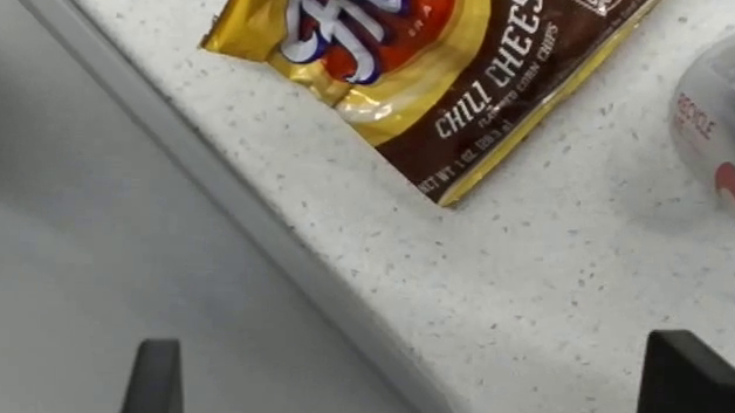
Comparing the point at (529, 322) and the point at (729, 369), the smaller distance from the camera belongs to the point at (729, 369).
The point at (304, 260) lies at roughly 357 millimetres from the camera.
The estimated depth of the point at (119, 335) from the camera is 374 millimetres.
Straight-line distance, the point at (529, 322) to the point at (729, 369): 217 millimetres.
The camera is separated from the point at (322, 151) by 344 millimetres.
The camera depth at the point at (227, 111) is 340 millimetres.
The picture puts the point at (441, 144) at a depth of 325 millimetres.
